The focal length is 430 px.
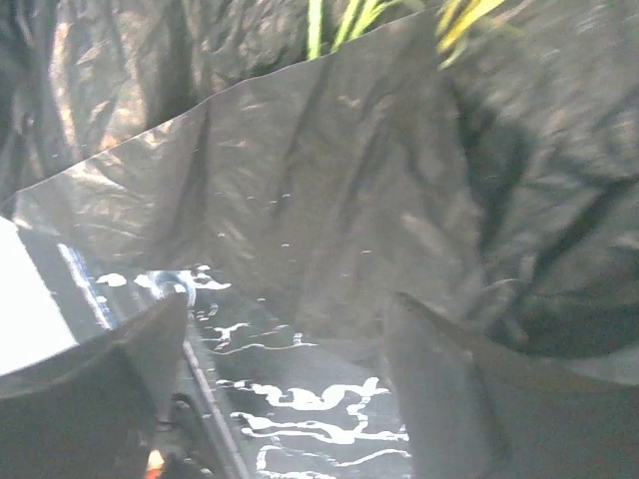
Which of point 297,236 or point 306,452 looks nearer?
point 297,236

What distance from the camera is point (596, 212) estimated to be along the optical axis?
221 mm

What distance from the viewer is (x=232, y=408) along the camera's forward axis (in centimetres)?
39.9

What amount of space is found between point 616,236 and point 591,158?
39 mm

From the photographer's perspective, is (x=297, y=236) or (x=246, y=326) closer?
(x=297, y=236)

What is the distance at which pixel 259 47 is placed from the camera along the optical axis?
26.1 centimetres

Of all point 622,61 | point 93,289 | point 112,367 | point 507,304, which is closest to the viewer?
point 112,367

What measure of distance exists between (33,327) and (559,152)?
48.4cm

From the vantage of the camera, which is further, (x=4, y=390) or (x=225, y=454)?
(x=225, y=454)

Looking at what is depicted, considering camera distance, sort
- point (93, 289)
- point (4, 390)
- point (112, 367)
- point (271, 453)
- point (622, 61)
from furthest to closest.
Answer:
point (271, 453), point (93, 289), point (622, 61), point (112, 367), point (4, 390)

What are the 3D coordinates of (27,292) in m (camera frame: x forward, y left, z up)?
(0.408, 0.290, -0.053)

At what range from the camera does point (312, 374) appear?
35.6cm

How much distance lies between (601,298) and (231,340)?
0.264 m

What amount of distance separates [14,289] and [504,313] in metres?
0.442

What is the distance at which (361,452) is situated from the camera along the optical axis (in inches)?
14.90

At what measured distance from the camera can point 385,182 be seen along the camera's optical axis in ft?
0.766

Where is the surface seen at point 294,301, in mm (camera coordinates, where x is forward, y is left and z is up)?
(326, 20, -47)

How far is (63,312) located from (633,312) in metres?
0.445

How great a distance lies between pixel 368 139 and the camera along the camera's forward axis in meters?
0.223

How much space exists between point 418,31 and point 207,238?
7.83 inches

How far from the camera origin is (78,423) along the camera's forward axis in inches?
3.16

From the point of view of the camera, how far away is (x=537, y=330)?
257mm

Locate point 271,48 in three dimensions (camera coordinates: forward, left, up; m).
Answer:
(0.259, 0.030, 0.115)
